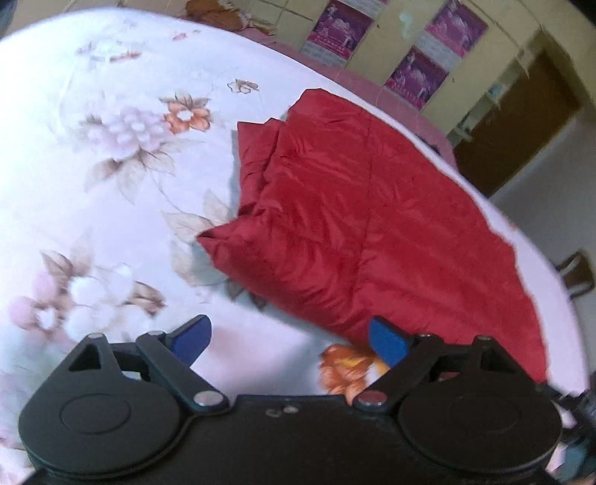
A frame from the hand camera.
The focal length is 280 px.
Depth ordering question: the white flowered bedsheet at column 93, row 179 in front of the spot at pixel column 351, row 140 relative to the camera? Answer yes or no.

Yes

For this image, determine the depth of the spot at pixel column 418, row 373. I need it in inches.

The depth is 3 inches.

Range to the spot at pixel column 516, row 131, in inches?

I'd say 79 inches.

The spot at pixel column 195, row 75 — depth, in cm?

Somewhere near 29 centimetres.

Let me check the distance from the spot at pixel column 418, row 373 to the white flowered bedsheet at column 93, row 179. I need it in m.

0.22 metres or so.

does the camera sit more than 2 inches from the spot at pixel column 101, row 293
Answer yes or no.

Yes

